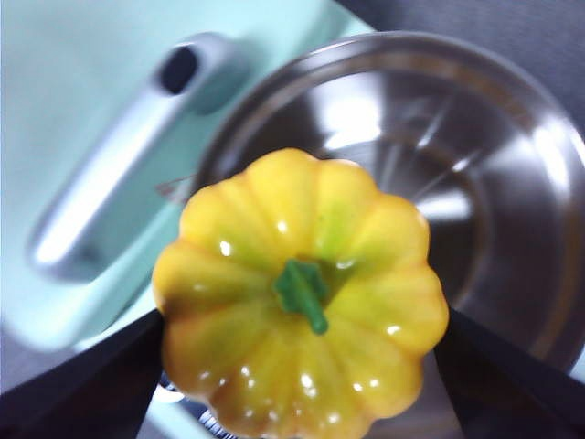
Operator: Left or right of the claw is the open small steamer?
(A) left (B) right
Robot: B
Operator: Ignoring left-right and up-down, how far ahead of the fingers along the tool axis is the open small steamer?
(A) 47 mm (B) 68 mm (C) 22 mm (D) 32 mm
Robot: B
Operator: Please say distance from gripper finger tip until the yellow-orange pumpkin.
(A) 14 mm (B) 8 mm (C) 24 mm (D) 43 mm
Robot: D
